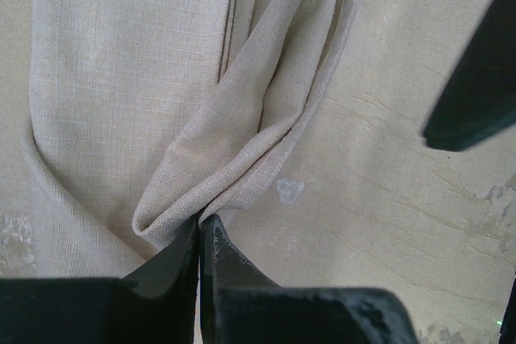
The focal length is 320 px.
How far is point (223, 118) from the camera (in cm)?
15.2
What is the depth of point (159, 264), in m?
0.092
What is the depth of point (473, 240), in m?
0.213
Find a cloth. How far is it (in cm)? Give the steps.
Position in the image: (179, 76)
Endpoints: (25, 134), (300, 134)
Span in pixels = 300 - 25 = 275 px
True span ≈ 13.6 cm
Distance from the camera = focal length · true span / span in pixels = 320 · 13.6 / 275 = 15.8 cm
